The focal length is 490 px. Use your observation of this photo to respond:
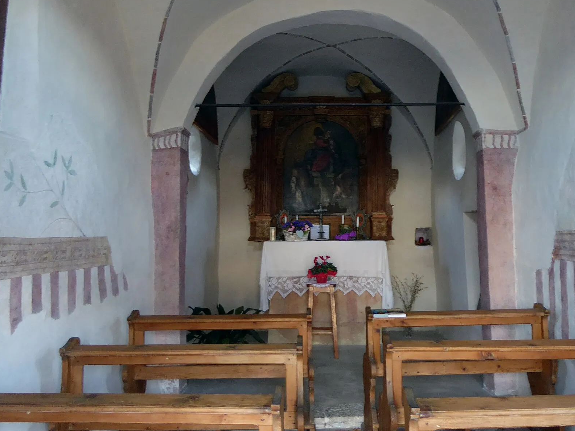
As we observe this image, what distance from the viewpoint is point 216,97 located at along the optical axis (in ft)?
25.4

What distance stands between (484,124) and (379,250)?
2.45 metres

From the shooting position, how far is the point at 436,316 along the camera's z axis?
149 inches

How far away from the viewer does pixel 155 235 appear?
4.72m

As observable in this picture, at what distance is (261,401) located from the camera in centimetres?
207

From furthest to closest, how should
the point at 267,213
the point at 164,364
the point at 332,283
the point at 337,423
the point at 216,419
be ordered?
the point at 267,213 → the point at 332,283 → the point at 337,423 → the point at 164,364 → the point at 216,419

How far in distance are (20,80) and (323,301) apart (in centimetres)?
479

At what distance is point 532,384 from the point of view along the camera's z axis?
3.99 metres

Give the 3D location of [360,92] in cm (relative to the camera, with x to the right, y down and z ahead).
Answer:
(122, -205, 815)

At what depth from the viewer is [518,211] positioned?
444 centimetres

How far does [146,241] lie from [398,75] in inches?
189

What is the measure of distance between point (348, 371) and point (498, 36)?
370 cm

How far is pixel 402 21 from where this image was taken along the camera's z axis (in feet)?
15.9

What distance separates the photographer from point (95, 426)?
3.00m

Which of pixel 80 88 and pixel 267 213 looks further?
pixel 267 213

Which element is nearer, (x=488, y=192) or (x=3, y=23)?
(x=3, y=23)

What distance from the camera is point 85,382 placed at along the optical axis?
11.2ft

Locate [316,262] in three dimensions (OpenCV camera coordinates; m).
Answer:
(0.37, 0.61, 6.41)

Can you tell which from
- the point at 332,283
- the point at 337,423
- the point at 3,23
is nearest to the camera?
the point at 3,23

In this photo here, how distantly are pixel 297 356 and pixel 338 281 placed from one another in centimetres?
365

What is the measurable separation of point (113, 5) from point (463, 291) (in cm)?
517

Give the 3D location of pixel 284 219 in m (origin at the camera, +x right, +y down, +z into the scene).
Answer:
(-0.04, 0.06, 7.86)
